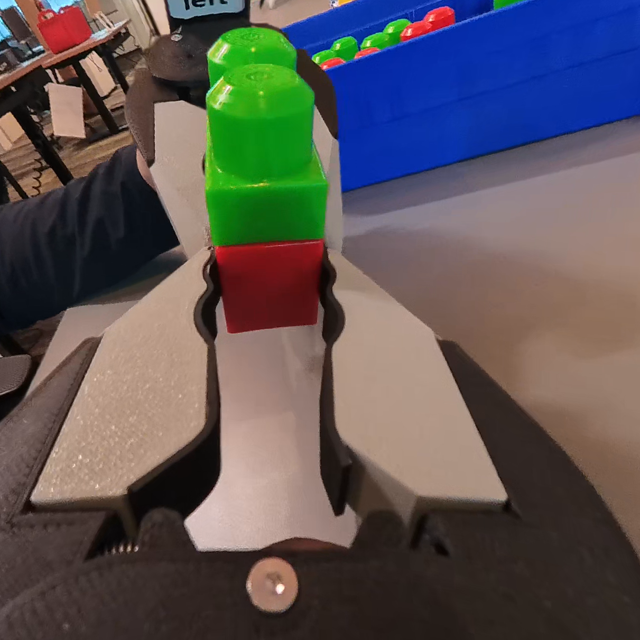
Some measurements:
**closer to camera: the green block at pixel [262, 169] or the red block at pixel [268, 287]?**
The green block.

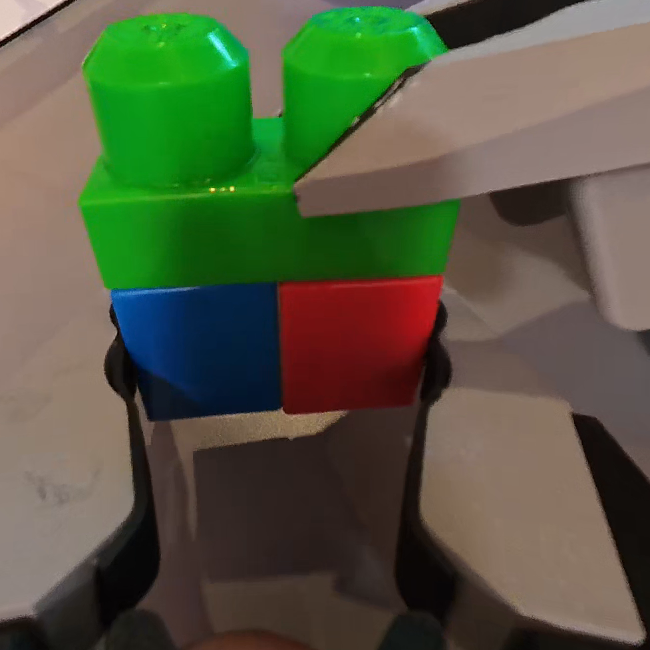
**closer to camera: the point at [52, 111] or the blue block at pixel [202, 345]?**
The blue block at pixel [202, 345].

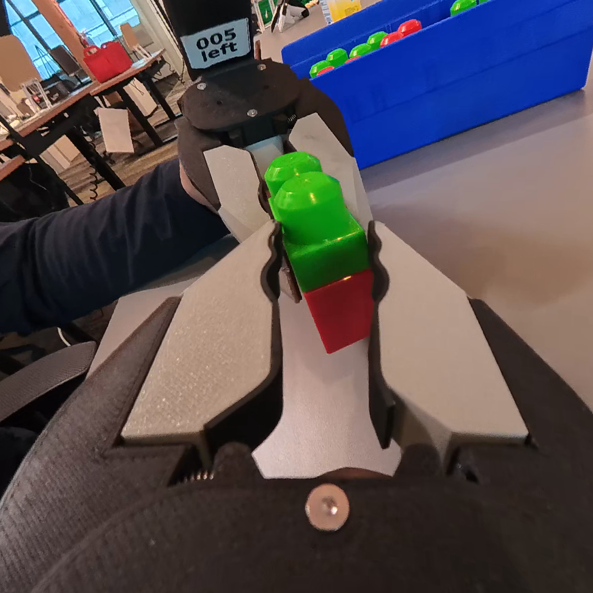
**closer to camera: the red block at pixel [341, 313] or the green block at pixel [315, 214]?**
The green block.

